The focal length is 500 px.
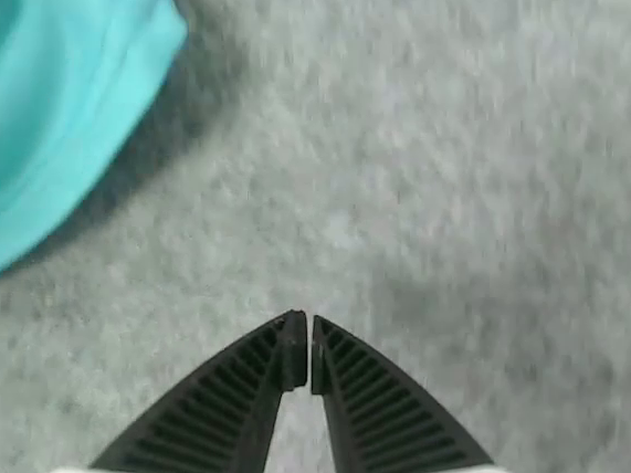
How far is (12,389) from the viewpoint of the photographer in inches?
7.25

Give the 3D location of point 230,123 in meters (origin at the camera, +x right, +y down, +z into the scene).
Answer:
(-0.030, -0.040, 0.179)

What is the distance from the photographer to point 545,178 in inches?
7.52

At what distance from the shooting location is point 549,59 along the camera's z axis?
18.6 centimetres

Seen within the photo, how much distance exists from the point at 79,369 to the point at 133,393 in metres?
0.021

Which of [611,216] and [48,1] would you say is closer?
[48,1]

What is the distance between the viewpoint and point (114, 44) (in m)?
0.171

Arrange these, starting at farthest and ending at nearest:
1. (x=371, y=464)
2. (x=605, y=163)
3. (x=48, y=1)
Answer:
(x=605, y=163) > (x=48, y=1) > (x=371, y=464)

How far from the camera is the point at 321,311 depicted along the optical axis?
0.189 m

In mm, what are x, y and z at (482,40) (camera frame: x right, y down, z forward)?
(61, -72, 182)

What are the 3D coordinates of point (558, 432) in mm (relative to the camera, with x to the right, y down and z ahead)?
(102, 83, 204)

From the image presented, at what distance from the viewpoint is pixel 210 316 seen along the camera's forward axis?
0.612ft

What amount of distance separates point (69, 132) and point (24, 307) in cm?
6.4

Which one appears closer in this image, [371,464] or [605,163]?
[371,464]

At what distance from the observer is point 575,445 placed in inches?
8.10

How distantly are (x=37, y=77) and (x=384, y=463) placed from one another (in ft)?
0.539

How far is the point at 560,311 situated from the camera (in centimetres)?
19.8

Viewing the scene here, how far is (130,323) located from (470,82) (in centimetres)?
15.3

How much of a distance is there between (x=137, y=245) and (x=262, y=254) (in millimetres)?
44

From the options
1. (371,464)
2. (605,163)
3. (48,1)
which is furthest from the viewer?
(605,163)

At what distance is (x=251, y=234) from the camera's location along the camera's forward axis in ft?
0.604

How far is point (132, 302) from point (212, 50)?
93 millimetres
